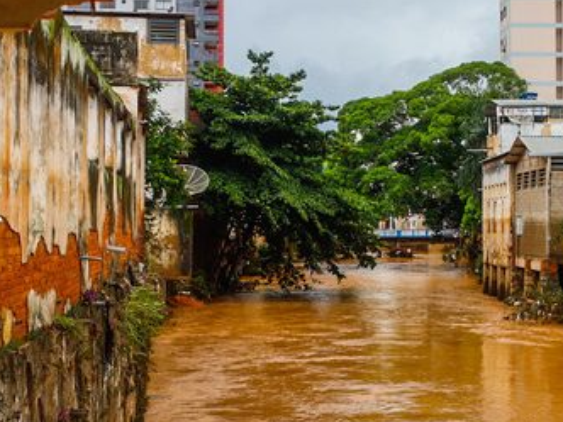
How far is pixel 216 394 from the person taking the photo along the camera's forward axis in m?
16.3

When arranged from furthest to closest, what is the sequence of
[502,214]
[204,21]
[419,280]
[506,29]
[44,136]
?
[204,21], [506,29], [419,280], [502,214], [44,136]

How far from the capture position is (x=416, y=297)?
33.8m

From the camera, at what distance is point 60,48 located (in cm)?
908

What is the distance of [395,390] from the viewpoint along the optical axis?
1661cm

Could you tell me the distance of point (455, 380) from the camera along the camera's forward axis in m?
17.7

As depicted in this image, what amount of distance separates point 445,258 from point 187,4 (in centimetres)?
2628

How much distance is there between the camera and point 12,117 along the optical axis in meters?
7.27

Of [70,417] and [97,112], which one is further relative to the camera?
[97,112]

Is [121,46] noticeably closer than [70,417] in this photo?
No

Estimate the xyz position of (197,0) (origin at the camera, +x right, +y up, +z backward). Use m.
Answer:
(-5.38, 13.49, -70.19)

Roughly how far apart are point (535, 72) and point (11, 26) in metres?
55.7

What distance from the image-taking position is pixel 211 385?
1709 cm

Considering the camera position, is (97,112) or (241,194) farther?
(241,194)

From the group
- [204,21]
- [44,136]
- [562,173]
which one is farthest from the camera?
[204,21]

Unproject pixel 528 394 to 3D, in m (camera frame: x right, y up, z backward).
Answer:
(3.71, -2.75, -16.37)

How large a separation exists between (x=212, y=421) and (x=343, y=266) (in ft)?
120

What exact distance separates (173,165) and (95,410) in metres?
15.9

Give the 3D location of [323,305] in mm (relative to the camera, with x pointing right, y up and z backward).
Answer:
(1160, -2649, -30476)

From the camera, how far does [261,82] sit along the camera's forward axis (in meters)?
31.8

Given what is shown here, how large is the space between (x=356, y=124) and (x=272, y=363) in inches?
1352

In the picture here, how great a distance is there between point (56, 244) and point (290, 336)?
14541 millimetres

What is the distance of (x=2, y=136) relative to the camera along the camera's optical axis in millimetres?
6969
